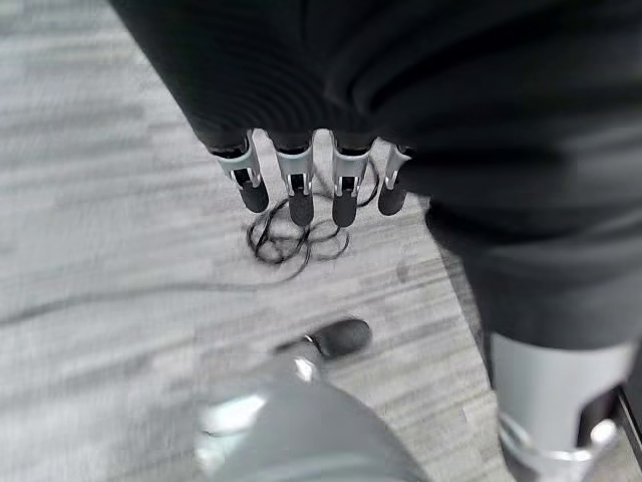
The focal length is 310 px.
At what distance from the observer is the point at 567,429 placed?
7.1 cm

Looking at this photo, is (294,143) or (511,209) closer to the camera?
(511,209)

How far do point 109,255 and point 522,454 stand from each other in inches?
25.45

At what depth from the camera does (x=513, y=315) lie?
0.223 feet

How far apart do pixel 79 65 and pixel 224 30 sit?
80.6 cm

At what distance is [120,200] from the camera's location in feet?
1.90

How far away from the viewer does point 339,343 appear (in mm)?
583

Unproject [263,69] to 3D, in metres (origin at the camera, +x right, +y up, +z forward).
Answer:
(-0.014, 0.042, 0.068)

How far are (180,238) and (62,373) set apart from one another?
0.28 meters

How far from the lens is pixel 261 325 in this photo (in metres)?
0.58

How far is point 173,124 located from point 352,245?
0.44m

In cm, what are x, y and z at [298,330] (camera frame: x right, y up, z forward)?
(-5.4, -13.4, 59.6)

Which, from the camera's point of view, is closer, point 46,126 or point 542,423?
point 542,423

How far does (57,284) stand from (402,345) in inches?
24.93

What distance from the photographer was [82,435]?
48.7 cm

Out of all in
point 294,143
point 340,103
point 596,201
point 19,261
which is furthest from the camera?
point 19,261

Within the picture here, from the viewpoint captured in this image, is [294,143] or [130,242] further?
[130,242]

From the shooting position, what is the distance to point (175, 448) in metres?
0.51

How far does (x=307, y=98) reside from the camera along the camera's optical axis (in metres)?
0.07

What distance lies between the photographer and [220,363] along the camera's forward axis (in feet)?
1.81

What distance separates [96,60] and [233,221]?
0.43m

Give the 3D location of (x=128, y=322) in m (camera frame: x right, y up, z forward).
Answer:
(-0.337, -0.106, 0.538)

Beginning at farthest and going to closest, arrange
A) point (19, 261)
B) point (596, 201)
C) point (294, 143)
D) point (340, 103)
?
point (19, 261), point (294, 143), point (340, 103), point (596, 201)
